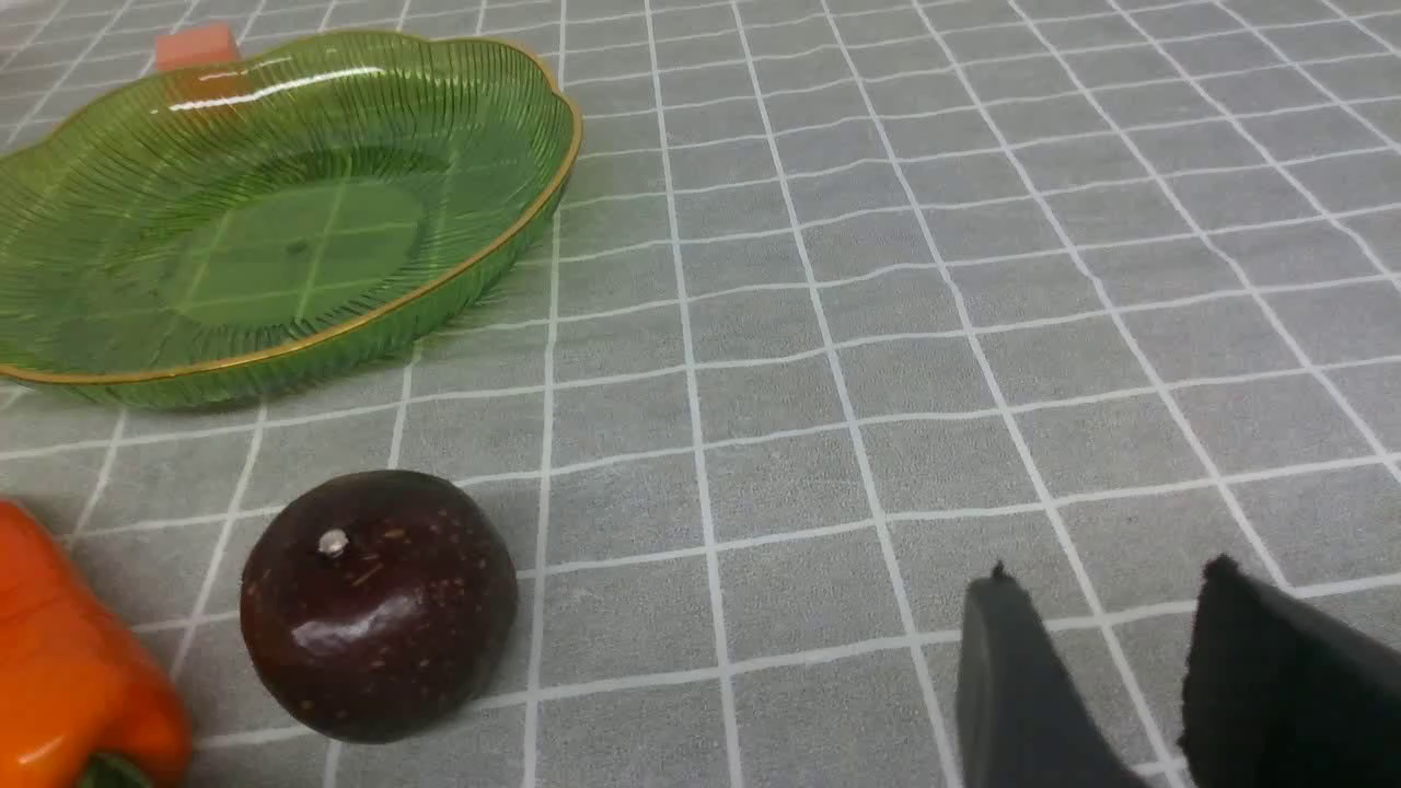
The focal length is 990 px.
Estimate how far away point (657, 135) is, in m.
0.472
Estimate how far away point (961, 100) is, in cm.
46.9
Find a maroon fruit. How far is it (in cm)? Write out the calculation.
Pixel: (377, 603)
Edge pixels: (308, 491), (445, 713)
Size in pixels = √((445 - 308)² + (713 - 491)²) = 261 px
Physical size ≈ 6.3 cm
Distance from the camera = focal length × physical size / size in pixels = 990 × 6.3 / 261 = 23.9 cm
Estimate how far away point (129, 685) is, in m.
0.229
